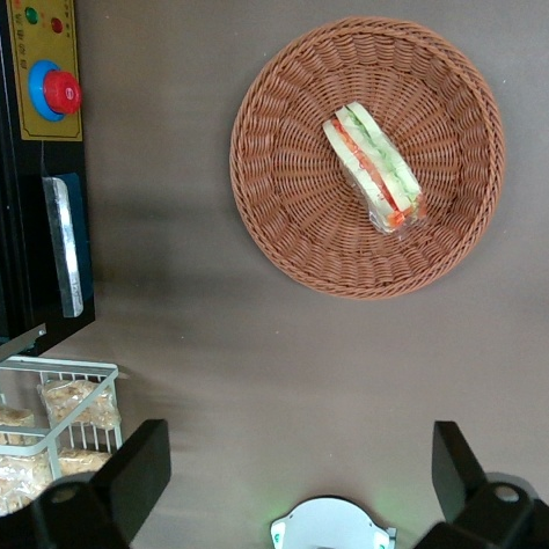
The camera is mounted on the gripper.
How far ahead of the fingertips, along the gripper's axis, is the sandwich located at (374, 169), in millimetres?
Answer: about 299 mm
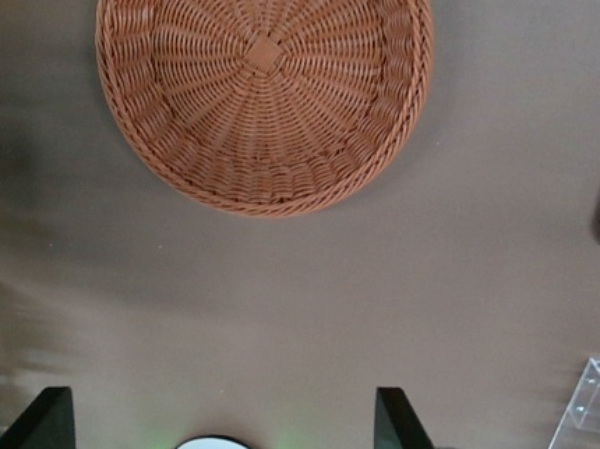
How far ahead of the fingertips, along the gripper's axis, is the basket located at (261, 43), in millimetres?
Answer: about 366 mm
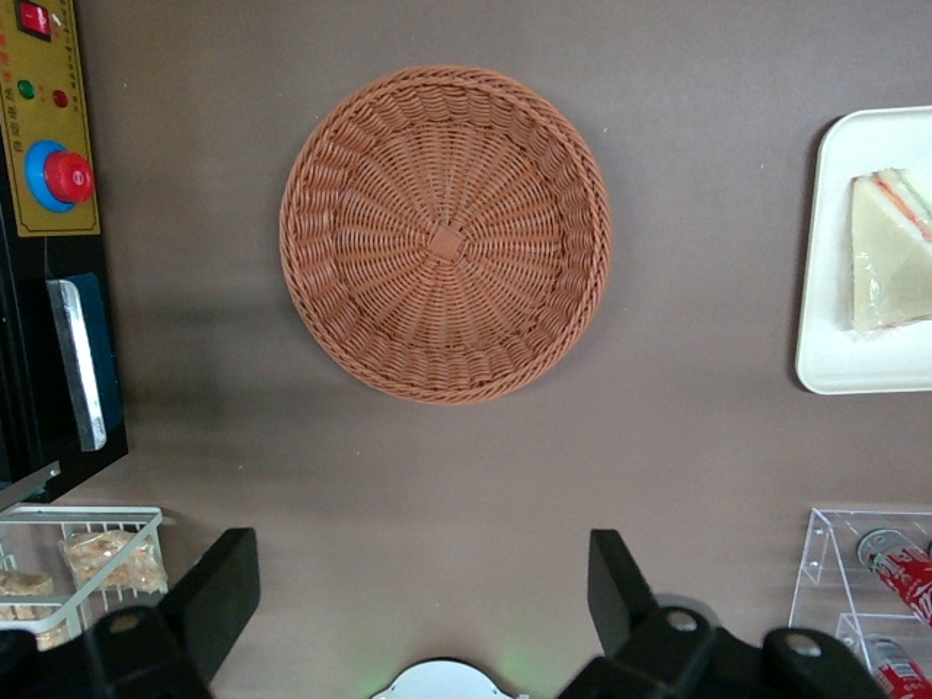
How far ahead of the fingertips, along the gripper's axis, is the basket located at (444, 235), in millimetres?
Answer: about 392 mm
